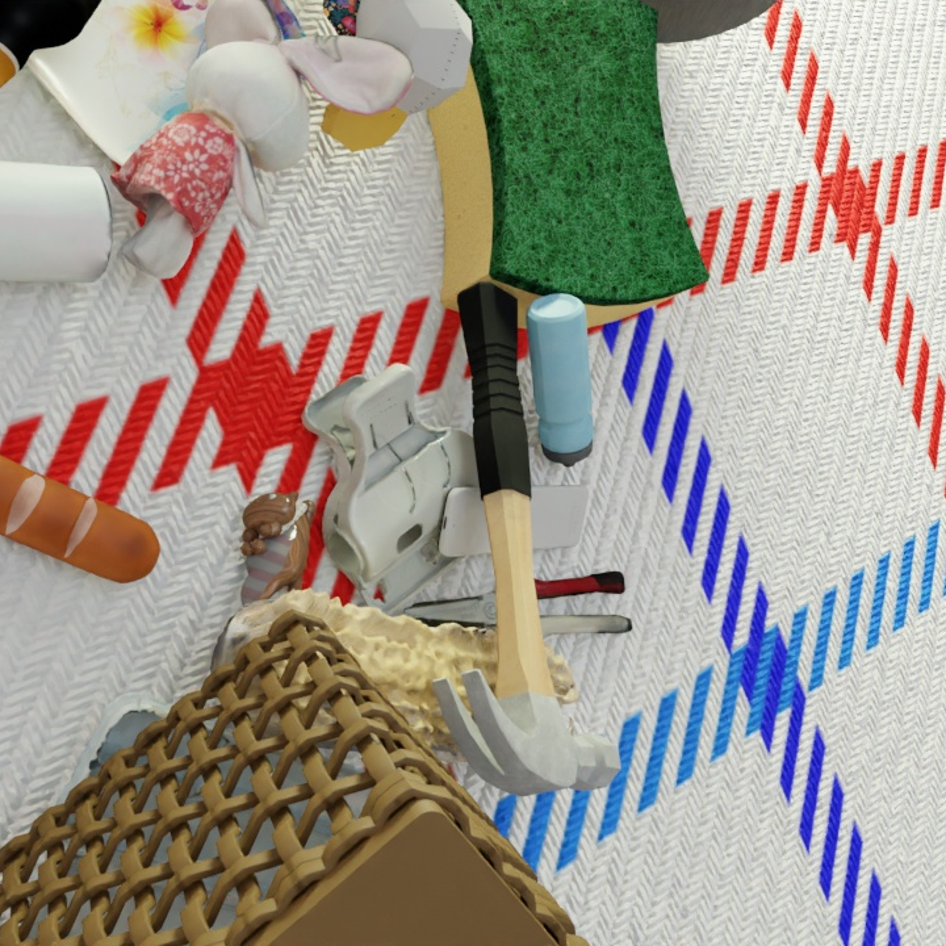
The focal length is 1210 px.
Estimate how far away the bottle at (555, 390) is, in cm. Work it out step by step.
Endpoints: (554, 293), (569, 466)
Physical size: about 12.0 cm
Apparent size = sqrt((569 - 554)^2 + (466 - 293)^2) = 174 px
Distance from the camera = focal length * physical size / apparent size = 1210 * 12.0 / 174 = 83.4 cm
